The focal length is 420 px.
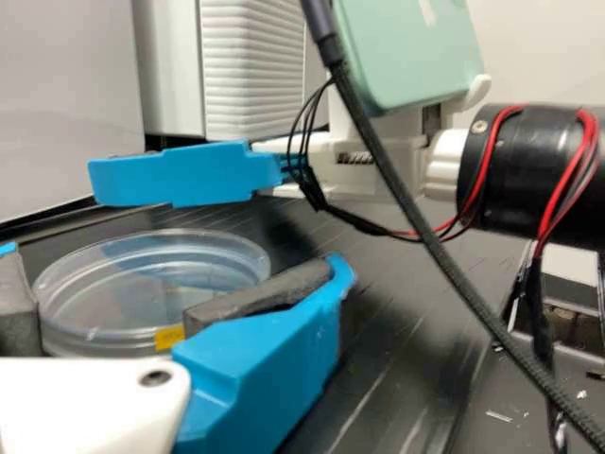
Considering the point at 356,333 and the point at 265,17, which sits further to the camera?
the point at 265,17

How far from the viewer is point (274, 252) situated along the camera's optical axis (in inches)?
10.83

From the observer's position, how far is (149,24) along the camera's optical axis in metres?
0.384

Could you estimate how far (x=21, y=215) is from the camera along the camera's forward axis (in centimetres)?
30.6

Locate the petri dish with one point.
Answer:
(152,274)

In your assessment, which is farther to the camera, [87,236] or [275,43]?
[275,43]

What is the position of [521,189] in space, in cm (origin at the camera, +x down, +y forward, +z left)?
(-1.4, 17.3, -9.0)

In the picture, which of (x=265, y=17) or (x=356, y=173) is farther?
(x=265, y=17)

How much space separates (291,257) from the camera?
268mm

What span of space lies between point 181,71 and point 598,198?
0.343 metres

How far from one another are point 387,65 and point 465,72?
81 mm

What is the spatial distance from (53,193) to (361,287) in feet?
0.812

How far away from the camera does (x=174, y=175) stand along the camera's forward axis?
0.808 ft

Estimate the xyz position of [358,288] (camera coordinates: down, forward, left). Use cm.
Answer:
(3.5, 23.4, -3.3)

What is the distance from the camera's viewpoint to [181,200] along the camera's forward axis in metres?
0.250

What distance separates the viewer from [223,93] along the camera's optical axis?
0.382 meters

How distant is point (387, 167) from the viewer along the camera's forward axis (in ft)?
0.434

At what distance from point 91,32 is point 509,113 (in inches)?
12.14
